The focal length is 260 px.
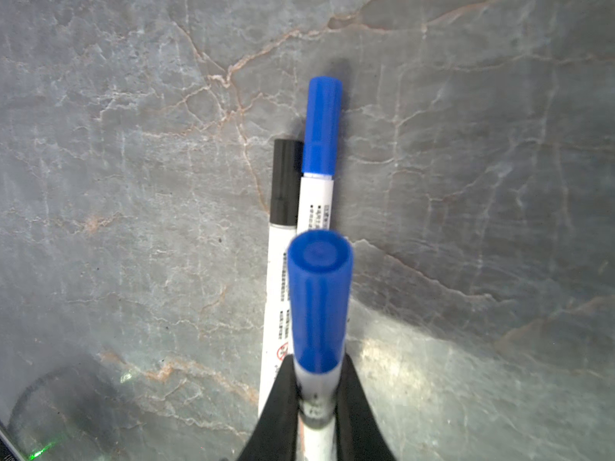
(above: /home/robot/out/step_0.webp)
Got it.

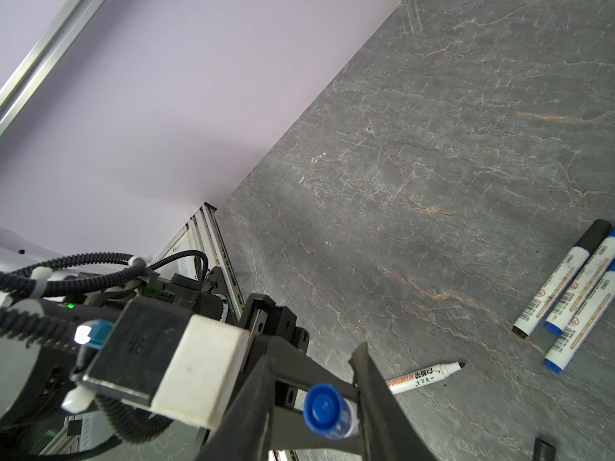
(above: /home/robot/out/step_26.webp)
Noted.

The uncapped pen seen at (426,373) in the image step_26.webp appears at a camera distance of 28.5 cm.
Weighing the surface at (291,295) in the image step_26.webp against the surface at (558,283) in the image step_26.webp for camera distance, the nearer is the surface at (558,283) in the image step_26.webp.
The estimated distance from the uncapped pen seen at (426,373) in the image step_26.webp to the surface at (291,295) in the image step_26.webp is 22.8 cm.
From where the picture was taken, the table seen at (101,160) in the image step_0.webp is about 17.8 cm away.
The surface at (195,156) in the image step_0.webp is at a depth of 14.3 cm.
